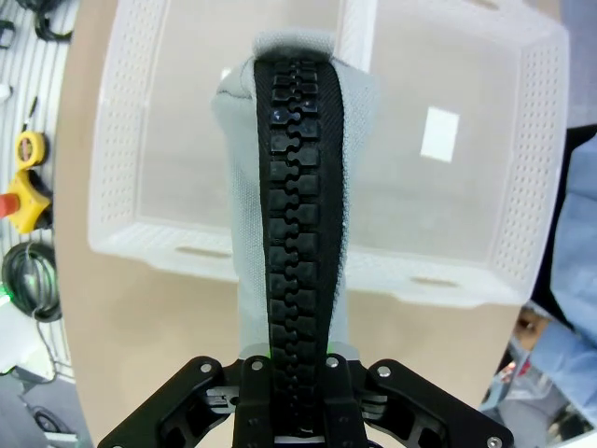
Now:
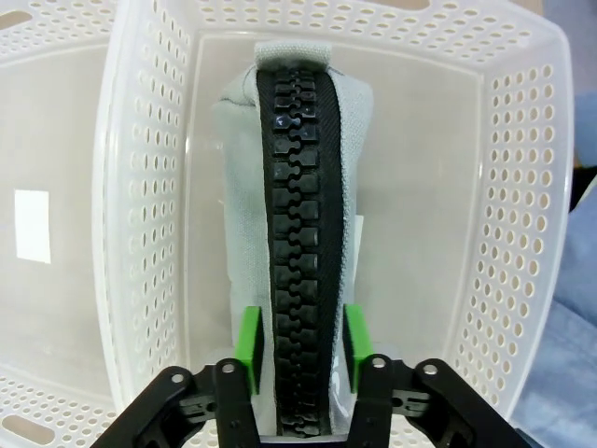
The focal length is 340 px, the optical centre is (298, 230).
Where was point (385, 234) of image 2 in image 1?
[468, 130]
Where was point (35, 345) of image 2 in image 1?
[209, 193]
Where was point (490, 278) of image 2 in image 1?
[526, 161]
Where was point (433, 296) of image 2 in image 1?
[493, 173]
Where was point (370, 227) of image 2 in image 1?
[460, 124]
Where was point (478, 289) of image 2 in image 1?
[519, 169]
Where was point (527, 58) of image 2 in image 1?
[545, 43]
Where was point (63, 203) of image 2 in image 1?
hidden
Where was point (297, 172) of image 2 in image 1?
moved
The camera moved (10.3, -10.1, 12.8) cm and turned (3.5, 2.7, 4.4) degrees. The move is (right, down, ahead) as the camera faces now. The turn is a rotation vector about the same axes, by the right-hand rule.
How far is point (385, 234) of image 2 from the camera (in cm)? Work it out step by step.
Match in image 1: (468, 130)
Lens distortion: too large to triangulate
Depth by eye ≈ 20.3 cm
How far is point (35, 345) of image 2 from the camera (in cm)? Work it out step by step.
Match in image 1: (209, 193)
Lens distortion: too large to triangulate
Depth by eye ≈ 20.0 cm
